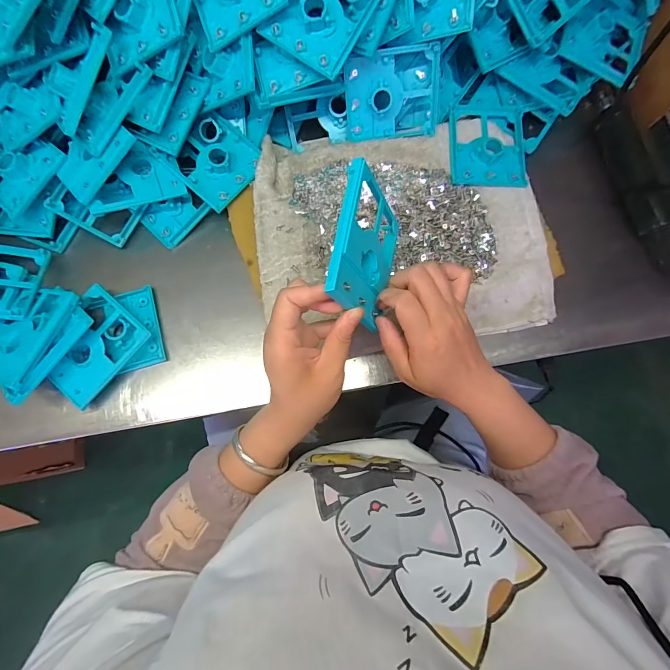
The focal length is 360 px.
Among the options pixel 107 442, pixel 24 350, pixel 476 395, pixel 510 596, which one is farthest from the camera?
pixel 107 442

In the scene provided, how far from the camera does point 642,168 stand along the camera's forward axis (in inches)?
18.72

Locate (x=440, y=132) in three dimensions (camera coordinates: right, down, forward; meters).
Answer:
(0.142, -0.271, 0.481)

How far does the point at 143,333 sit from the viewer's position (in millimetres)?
419

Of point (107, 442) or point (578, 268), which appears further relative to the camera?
point (107, 442)

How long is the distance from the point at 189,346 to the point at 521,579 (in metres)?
0.390

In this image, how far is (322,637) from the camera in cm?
19.0

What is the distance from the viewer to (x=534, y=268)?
446mm

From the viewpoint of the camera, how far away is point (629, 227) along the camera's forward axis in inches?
19.01

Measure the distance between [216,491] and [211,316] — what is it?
8.68 inches

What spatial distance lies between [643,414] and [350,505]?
4.312 ft

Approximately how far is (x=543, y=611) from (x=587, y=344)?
360 millimetres

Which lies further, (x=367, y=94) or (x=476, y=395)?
(x=367, y=94)

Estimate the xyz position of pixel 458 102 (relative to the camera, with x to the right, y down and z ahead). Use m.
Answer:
(0.173, -0.326, 0.503)

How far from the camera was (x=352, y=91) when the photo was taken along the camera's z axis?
0.446m

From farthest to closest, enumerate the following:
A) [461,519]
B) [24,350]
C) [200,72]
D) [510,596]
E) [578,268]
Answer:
[578,268] > [200,72] > [24,350] > [461,519] > [510,596]

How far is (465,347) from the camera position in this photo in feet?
1.008

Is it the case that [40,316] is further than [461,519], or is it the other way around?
[40,316]

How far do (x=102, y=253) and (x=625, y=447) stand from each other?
57.66 inches

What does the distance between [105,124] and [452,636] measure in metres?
0.560

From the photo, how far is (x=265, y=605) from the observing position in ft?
0.663

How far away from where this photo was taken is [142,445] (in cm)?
114.9

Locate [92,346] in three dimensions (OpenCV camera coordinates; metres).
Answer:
(-0.278, 0.014, 0.412)
